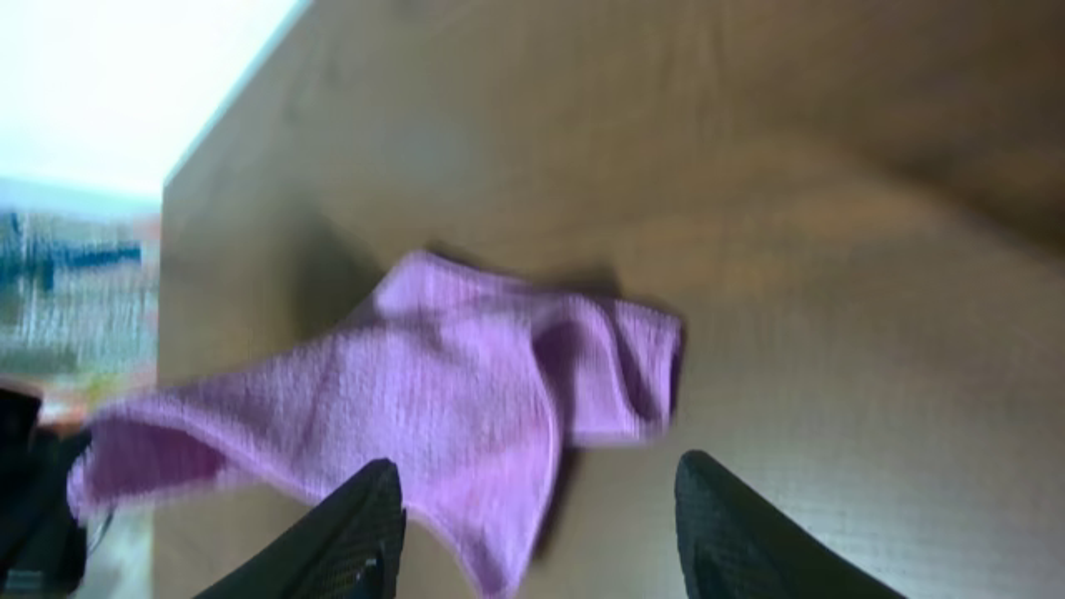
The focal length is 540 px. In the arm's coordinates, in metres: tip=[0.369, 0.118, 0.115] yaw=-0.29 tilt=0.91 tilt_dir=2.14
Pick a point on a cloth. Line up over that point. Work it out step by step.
Cloth: at (478, 368)
Going straight down, the gripper lands at: (784, 429)
Gap right in the image ≈ -0.153 m
Gap up in the image ≈ 0.018 m
Image right, in the arm's axes = (cos(yaw), sin(yaw)) = (cos(-0.29), sin(-0.29)) = (0.958, -0.286)
Image up, in the arm's axes = (-sin(yaw), cos(yaw)) = (0.286, 0.958)
Move = gap right · image right + gap up · image up = -0.153 · (0.958, -0.286) + 0.018 · (0.286, 0.958) = (-0.141, 0.061) m
Goal = tip + move = (0.369, 0.118) + (-0.141, 0.061) = (0.228, 0.179) m
Distance to move = √((-0.141)² + 0.061²) = 0.154 m
Lined up already (within 0.02 m)? 0.154 ≥ 0.02, so no
